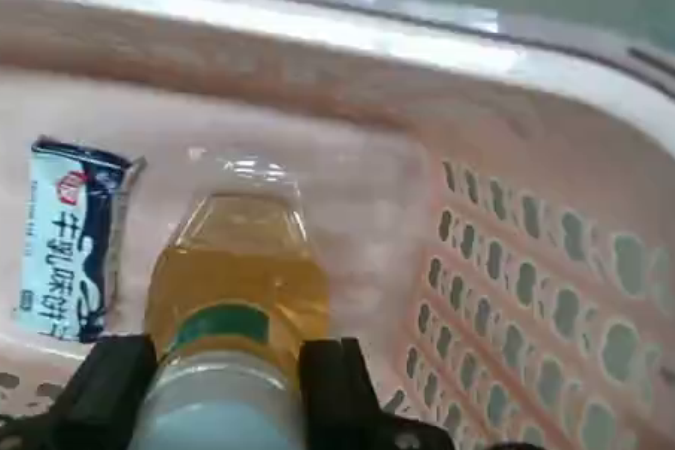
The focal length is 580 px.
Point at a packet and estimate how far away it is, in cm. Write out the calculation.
Pixel: (69, 245)
Edges: (45, 334), (88, 148)
Apparent span = √((88 - 45)² + (334 - 148)²) = 191 px
Physical span ≈ 8.9 cm
Distance from the camera = focal length × physical span / apparent span = 580 × 8.9 / 191 = 27.0 cm
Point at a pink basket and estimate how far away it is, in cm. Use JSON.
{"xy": [562, 310], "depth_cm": 16.5}
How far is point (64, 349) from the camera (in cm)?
28.8
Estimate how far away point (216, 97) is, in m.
0.27
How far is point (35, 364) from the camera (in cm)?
28.4
